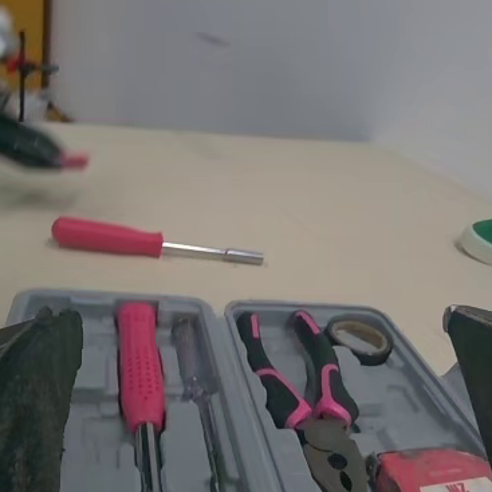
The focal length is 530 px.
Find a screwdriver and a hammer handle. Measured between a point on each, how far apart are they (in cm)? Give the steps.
Screwdriver: at (74, 233), depth ≈ 41.2 cm
Hammer handle: at (142, 388), depth ≈ 26.2 cm
Offset across the image ≈ 11.7 cm
Depth offset = 41.2 - 26.2 = 15.0 cm
Distance = √(offset across the image² + depth offset²) = √(11.7² + 15.0²) = 19.0 cm
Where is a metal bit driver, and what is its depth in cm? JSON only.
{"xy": [333, 456], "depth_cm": 25.4}
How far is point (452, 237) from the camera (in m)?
0.622
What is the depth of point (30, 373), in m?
0.074
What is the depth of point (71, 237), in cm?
41.3
